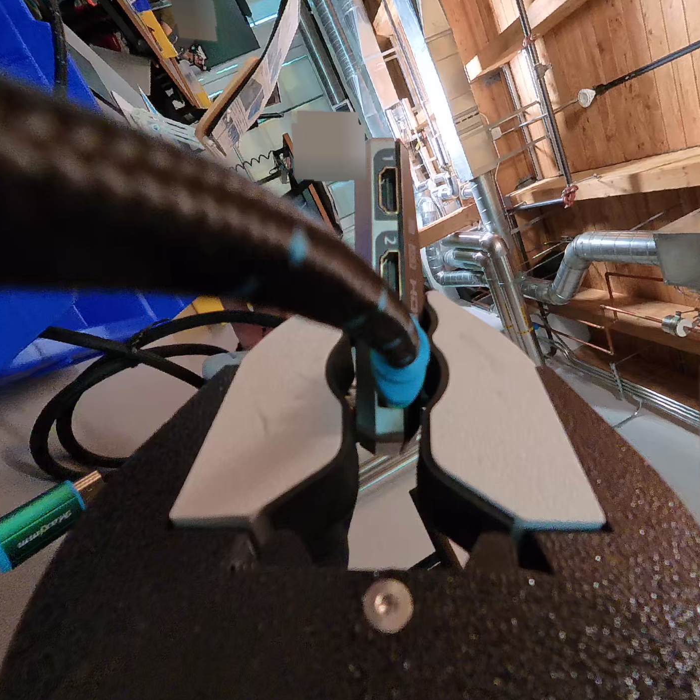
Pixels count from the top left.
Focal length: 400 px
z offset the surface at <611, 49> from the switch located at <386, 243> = 2372 millimeters
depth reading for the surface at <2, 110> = 33 millimeters
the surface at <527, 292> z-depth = 3750 millimeters
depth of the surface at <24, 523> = 137 millimeters
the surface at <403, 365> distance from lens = 84 millimeters
